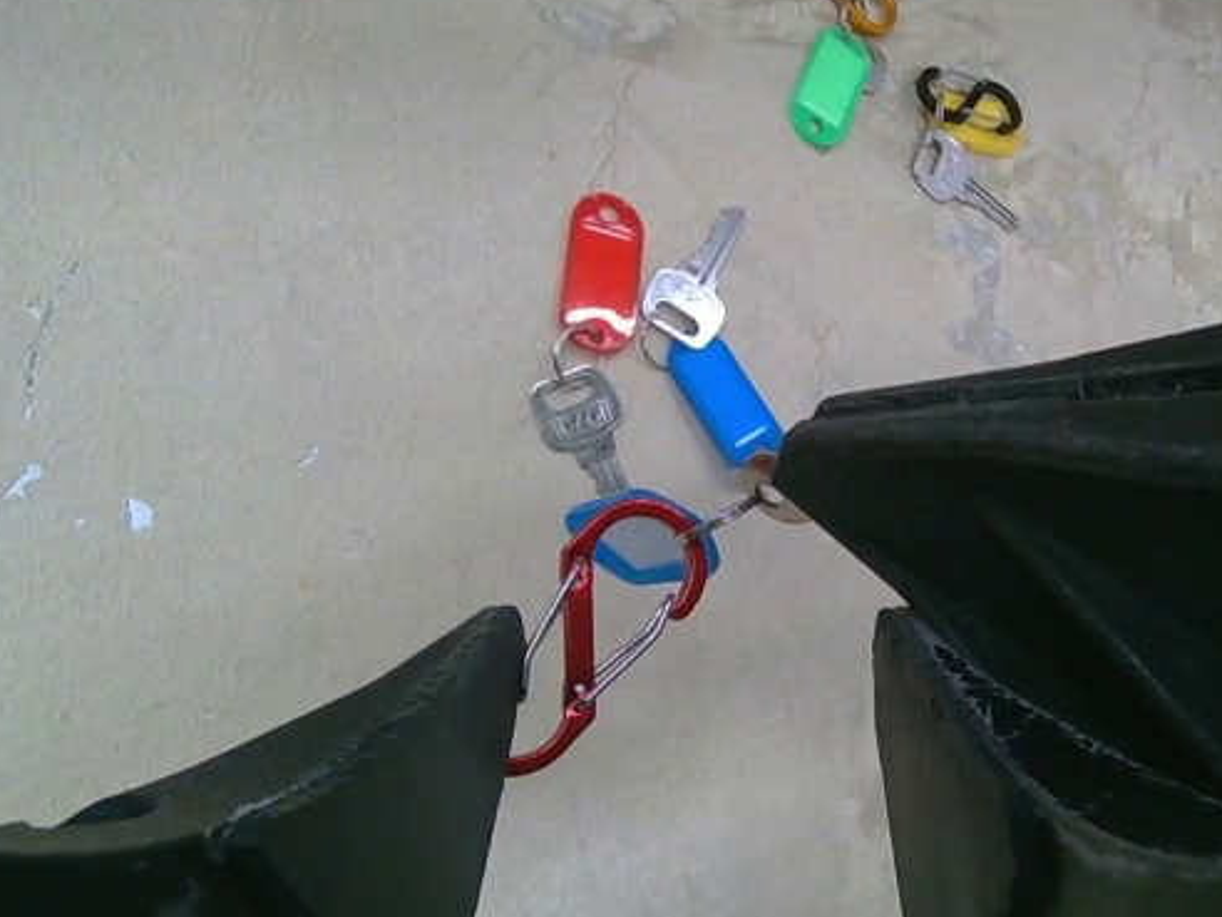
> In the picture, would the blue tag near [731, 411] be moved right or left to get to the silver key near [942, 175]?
Right.
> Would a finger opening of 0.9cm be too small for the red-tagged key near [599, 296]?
Yes.
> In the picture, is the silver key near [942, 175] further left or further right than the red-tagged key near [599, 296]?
Right.
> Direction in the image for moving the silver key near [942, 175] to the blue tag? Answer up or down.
Down.
